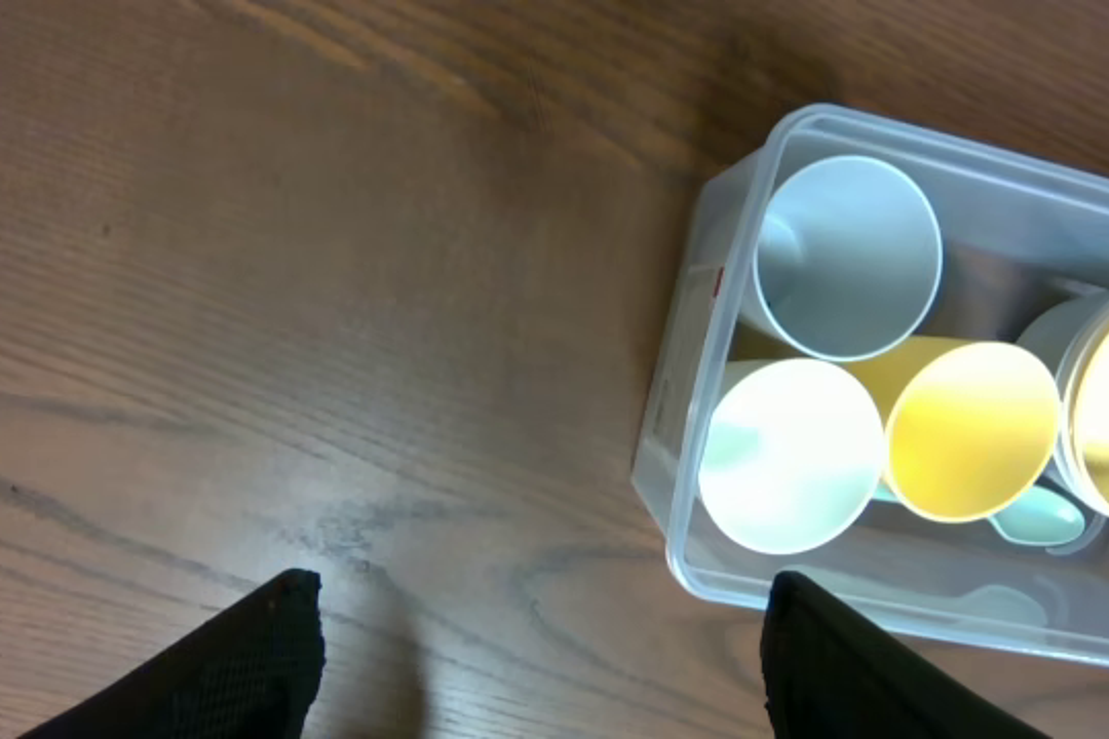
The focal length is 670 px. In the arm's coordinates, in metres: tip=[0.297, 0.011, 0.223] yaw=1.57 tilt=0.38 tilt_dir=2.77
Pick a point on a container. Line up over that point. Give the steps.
Container: pixel (1058, 235)
Going straight down, the gripper lands at: (465, 389)
Offset right in the image ≈ 0.266 m
Offset up in the image ≈ 0.076 m
Image right, in the arm's axes = (cos(yaw), sin(yaw)) = (cos(1.57), sin(1.57)) = (0.001, 1.000)
Image up, in the arm's axes = (-sin(yaw), cos(yaw)) = (-1.000, 0.001)
Move = offset right × image right + offset up × image up = 0.266 × (0.001, 1.000) + 0.076 × (-1.000, 0.001) = (-0.076, 0.266) m
New position = tip + move = (0.297, 0.011) + (-0.076, 0.266) = (0.221, 0.277) m
Distance to move = √((-0.076)² + 0.266²) = 0.277 m
Lined up to begin with (within 0.02 m)? 0.277 ≥ 0.02, so no
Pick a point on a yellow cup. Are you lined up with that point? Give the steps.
Yellow cup: pixel (968, 401)
Going straight down, the gripper lands at: (465, 389)
Offset right in the image ≈ 0.205 m
Offset up in the image ≈ 0.004 m
Image right, in the arm's axes = (cos(yaw), sin(yaw)) = (cos(1.57), sin(1.57)) = (0.001, 1.000)
Image up, in the arm's axes = (-sin(yaw), cos(yaw)) = (-1.000, 0.001)
Move = offset right × image right + offset up × image up = 0.205 × (0.001, 1.000) + 0.004 × (-1.000, 0.001) = (-0.004, 0.205) m
New position = tip + move = (0.297, 0.011) + (-0.004, 0.205) = (0.293, 0.216) m
Distance to move = √((-0.004)² + 0.205²) = 0.205 m
Lined up (within 0.02 m)? 0.205 ≥ 0.02, so no
